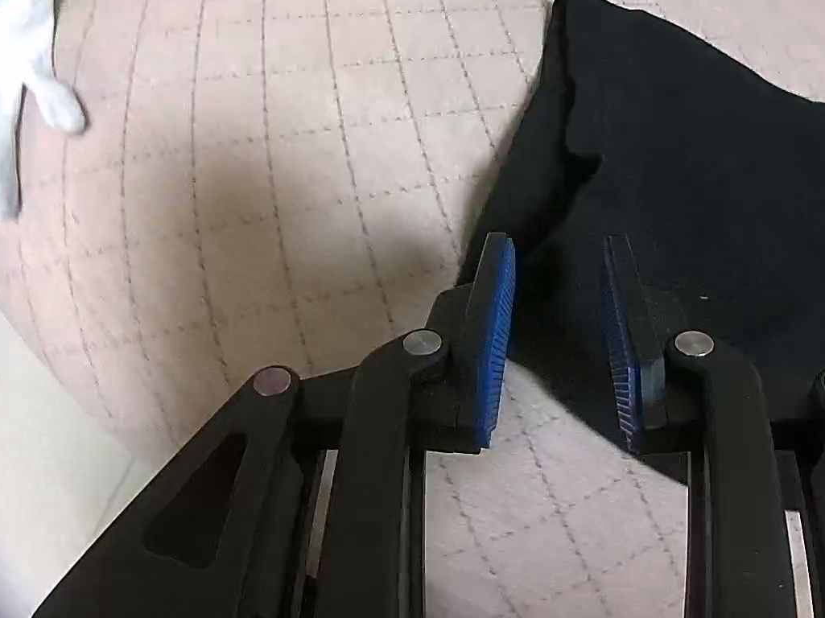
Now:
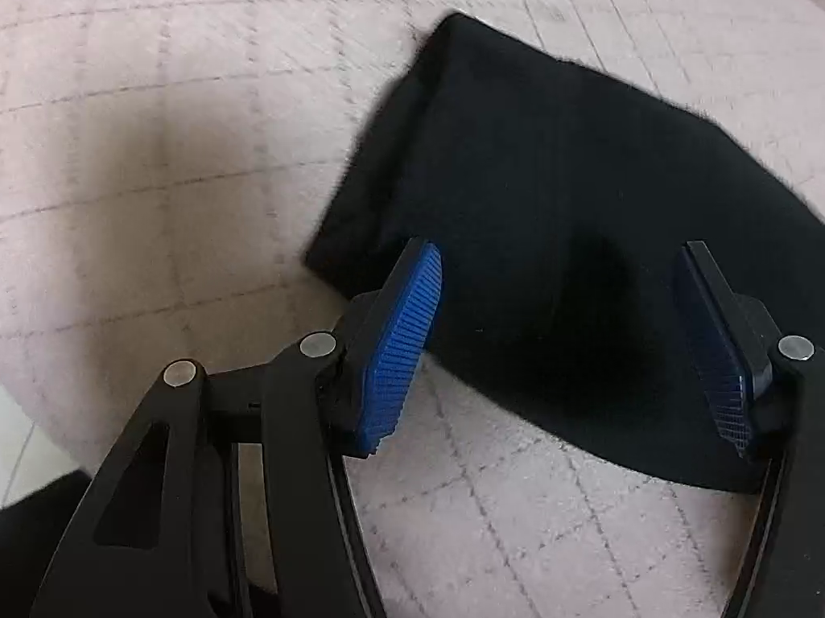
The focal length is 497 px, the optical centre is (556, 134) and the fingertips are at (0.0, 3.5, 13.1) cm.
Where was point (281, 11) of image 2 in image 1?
[369, 133]
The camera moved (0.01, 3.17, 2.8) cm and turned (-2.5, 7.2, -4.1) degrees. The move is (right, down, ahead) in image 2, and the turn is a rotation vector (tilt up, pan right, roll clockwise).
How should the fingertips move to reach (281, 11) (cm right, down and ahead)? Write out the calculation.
Match in image 1: (369, 133)
Lens distortion: too large to triangulate
Depth ≈ 16.6 cm
Right of the camera ≈ -10.6 cm
Down from the camera ≈ -4.7 cm
Offset = (right, down, depth) − fingertips = (-10.6, -4.7, 16.6) − (0.0, 3.5, 13.1) = (-10.6, -8.2, 3.5) cm
Between the fingers? no
